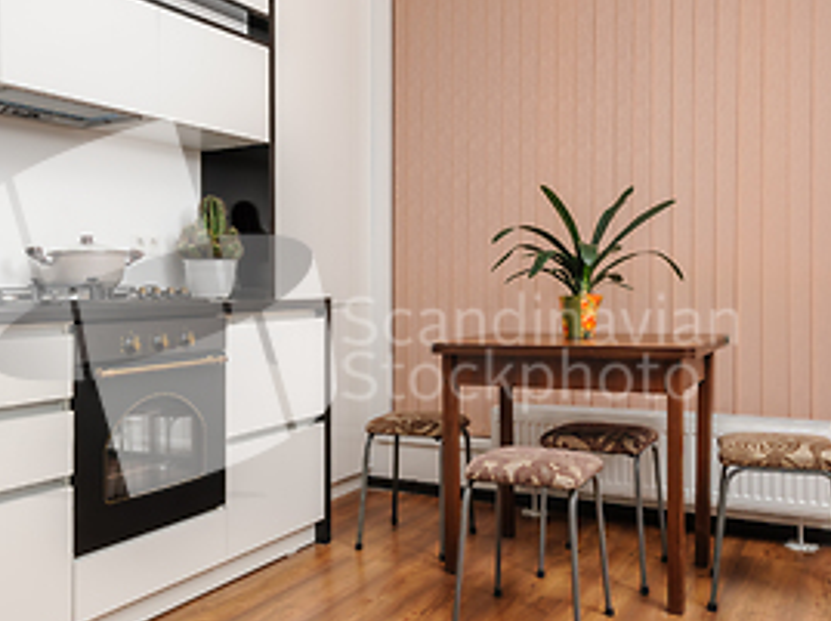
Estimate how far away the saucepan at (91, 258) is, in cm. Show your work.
Edge pixels: (26, 256), (144, 253)
Real size ≈ 38.8 cm
Size in pixels = √((144 - 26)² + (256 - 253)²) = 118 px
Focal length ≈ 860 px
Depth = focal length × real size / size in pixels = 860 × 38.8 / 118 = 282.8 cm
